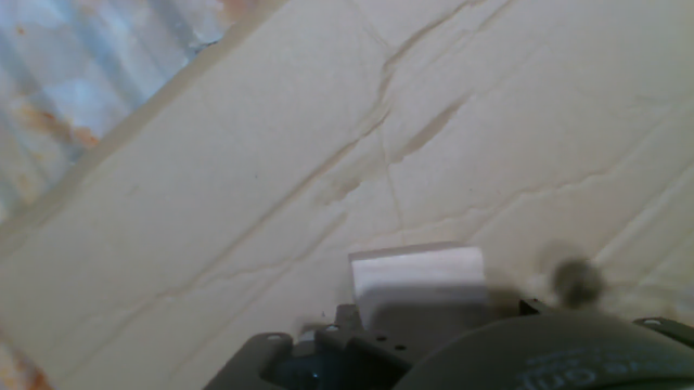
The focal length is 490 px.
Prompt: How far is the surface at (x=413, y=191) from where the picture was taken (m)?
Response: around 0.284 meters

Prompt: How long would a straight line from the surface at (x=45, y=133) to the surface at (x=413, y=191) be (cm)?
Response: around 21.5 centimeters

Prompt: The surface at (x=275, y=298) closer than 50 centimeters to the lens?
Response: yes

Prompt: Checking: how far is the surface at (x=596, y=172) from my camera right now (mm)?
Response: around 286 millimeters

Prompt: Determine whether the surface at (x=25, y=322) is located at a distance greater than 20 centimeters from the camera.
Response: yes

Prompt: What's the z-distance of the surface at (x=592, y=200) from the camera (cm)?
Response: around 28.6 centimeters

